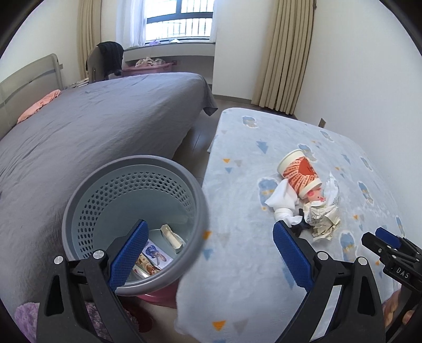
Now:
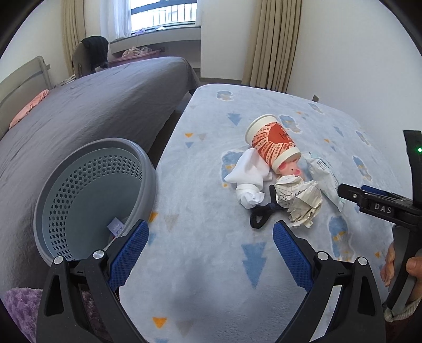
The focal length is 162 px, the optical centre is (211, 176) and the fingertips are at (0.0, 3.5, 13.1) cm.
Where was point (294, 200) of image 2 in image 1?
[322, 218]
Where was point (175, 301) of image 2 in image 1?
[232, 305]
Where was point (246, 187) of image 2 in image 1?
[284, 211]
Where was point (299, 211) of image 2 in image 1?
[324, 227]
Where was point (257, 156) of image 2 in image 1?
[288, 184]
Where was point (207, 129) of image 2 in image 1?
[242, 156]
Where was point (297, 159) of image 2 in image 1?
[320, 188]
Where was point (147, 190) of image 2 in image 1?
[203, 211]
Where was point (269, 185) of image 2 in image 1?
[298, 209]
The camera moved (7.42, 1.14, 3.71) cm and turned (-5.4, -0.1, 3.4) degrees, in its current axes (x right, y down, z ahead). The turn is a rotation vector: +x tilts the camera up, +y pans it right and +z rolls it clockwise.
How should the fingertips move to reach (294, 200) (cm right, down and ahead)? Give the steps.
In image 1: (322, 218)
Lens distortion: too large to triangulate
Depth by eye ≈ 15.7 cm
Right of the camera ≈ 9.0 cm
Down from the camera ≈ 2.5 cm
From the fingertips = (right, down, depth) − fingertips = (9.0, 2.5, 15.7) − (0.0, 3.5, 13.1) = (9.0, -1.0, 2.6) cm
Between the fingers? no
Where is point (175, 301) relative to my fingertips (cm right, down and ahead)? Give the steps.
In image 1: (232, 305)
Lens distortion: too large to triangulate
Depth by eye ≈ 13.1 cm
Right of the camera ≈ -3.8 cm
Down from the camera ≈ 13.2 cm
From the fingertips = (right, down, depth) − fingertips = (-3.8, 13.2, 13.1) − (0.0, 3.5, 13.1) = (-3.8, 9.7, 0.0) cm
Between the fingers? no
